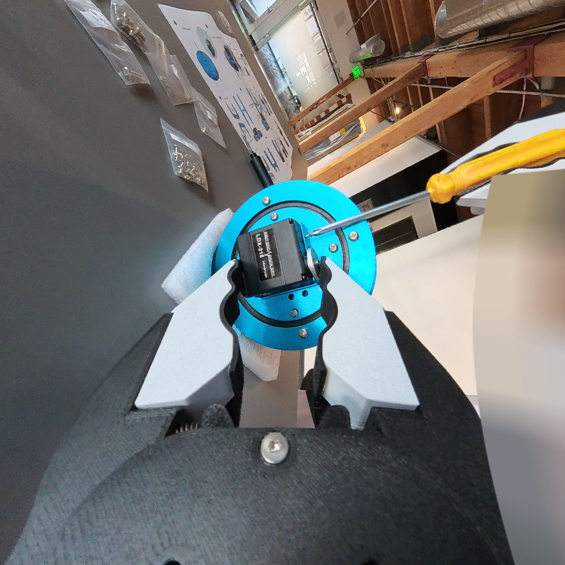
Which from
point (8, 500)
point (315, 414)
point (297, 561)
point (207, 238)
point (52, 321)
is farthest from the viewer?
point (207, 238)

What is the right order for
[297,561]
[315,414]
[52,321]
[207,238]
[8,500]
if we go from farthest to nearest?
1. [207,238]
2. [315,414]
3. [52,321]
4. [8,500]
5. [297,561]

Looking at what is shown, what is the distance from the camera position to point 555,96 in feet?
6.450

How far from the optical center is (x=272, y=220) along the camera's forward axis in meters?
0.172

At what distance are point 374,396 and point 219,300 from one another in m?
0.066

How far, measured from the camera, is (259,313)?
0.549 feet

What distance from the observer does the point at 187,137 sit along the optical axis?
0.779 ft

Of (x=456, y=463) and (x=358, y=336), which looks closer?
(x=456, y=463)

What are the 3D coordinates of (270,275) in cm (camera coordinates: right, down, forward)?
(-0.7, -0.5, 14.2)

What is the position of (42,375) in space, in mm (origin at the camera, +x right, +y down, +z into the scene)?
(-90, 35, 89)

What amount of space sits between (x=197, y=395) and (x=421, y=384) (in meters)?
0.062

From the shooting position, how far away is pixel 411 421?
0.058m

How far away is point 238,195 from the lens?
0.946ft

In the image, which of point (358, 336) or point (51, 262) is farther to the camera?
point (51, 262)

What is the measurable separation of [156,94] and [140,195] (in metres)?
0.129

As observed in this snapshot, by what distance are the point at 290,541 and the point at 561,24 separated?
3311mm

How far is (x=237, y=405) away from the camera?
6.23 inches

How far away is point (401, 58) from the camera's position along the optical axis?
4.674 metres

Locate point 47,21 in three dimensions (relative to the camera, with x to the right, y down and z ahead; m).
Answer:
(-0.144, -0.161, 0.145)

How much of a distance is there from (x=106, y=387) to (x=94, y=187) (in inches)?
4.75

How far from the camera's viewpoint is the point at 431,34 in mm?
4277

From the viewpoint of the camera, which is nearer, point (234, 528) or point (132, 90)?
point (234, 528)

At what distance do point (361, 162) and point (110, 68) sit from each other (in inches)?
111.86
